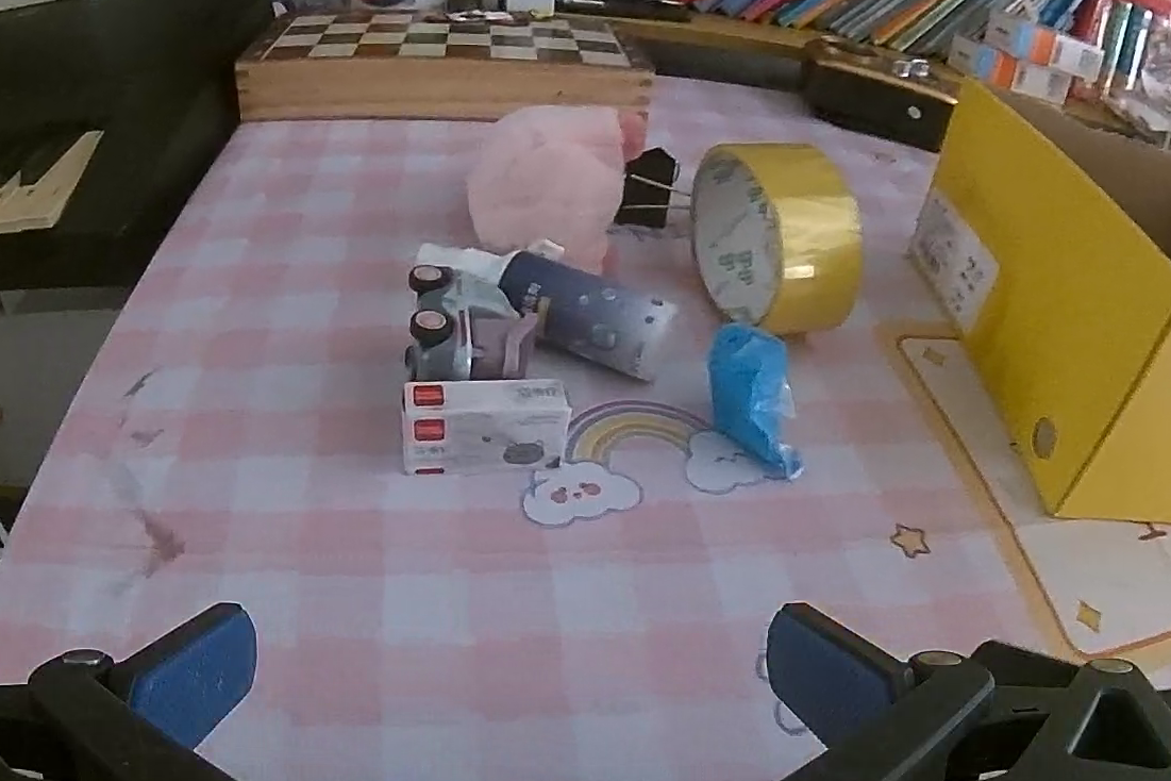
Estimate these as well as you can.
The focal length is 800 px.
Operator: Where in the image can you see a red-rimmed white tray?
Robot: red-rimmed white tray not visible
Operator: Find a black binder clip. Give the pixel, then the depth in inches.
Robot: (648, 187), 15.9 in
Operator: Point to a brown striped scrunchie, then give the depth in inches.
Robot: not in this picture
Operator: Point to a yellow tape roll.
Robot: (781, 236)
